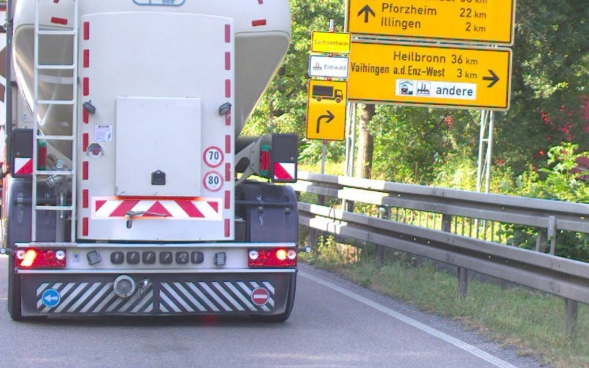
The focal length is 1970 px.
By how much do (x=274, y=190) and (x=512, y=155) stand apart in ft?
67.9

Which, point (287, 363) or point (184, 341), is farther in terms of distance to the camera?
point (184, 341)

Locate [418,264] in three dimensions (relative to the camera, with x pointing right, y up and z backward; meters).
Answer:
(1.46, -0.94, -23.34)

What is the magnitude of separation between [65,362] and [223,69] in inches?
143

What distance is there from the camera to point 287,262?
55.0 feet

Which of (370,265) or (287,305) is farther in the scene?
(370,265)

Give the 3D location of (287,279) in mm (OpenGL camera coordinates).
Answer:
(-61, -812, -16839)

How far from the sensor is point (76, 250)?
16648mm

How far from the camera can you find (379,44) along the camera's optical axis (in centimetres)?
3150

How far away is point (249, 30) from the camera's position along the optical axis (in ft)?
56.5

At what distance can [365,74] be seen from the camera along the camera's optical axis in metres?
29.2

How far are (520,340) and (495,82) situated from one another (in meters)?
16.1

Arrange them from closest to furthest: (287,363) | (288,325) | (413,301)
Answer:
(287,363) → (288,325) → (413,301)

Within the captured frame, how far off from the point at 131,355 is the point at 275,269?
2259 millimetres

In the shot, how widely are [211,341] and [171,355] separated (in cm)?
116

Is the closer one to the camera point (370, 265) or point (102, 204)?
point (102, 204)

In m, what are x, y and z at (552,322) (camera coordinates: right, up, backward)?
(2.35, -1.26, -17.96)

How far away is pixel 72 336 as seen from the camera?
53.6 ft

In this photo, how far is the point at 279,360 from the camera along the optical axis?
575 inches

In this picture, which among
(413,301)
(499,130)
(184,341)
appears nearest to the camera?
(184,341)

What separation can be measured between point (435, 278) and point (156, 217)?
597 centimetres

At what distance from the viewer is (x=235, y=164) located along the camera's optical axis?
55.3 ft

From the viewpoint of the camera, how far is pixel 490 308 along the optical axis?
1874 centimetres
